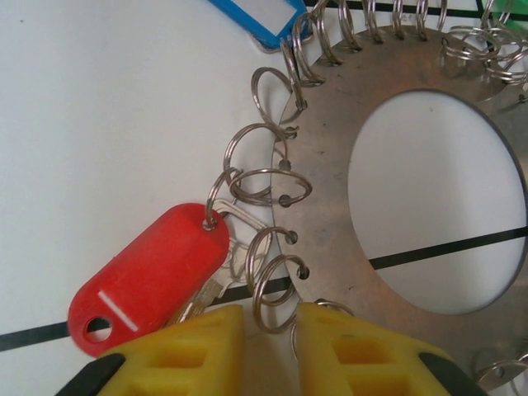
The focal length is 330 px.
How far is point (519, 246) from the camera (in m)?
0.133
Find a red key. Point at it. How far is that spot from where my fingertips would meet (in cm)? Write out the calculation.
Where the fingertips would meet: pixel (271, 321), depth ≈ 9.3 cm
Red key: pixel (138, 290), depth ≈ 8.5 cm
Forward = object depth - fingertip depth = 8.5 - 9.3 = -0.8 cm
Right of the fingertips ≈ -3.5 cm
Down from the fingertips ≈ -1.1 cm
Straight-line distance = √(forward² + right² + down²) = √((-0.8)² + (-3.5)² + (-1.1)²) = 3.8 cm
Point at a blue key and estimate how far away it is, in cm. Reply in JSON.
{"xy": [268, 20], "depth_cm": 11.3}
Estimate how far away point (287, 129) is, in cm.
11.0
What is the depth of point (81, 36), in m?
0.096
